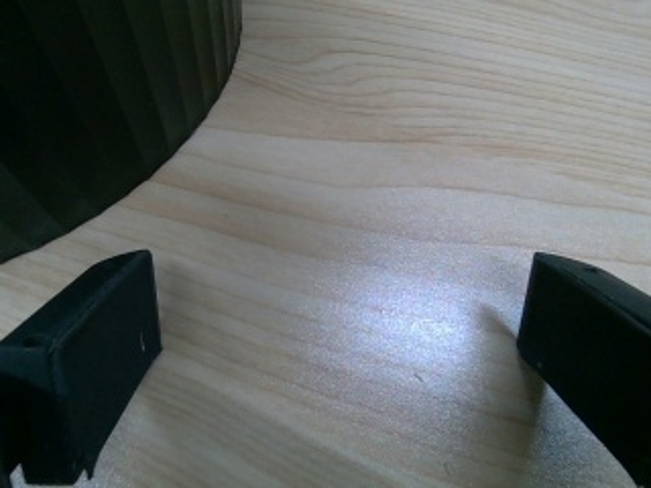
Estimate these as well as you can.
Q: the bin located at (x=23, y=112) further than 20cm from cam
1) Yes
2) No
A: 2)
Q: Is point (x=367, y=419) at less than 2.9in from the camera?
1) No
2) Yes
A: 1)
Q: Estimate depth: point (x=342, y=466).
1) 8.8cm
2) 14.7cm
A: 1)
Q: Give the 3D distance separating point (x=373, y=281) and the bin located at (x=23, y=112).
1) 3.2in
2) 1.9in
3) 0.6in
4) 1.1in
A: 1)
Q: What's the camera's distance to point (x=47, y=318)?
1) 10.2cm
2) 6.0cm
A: 2)
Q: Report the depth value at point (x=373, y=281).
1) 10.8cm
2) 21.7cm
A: 1)
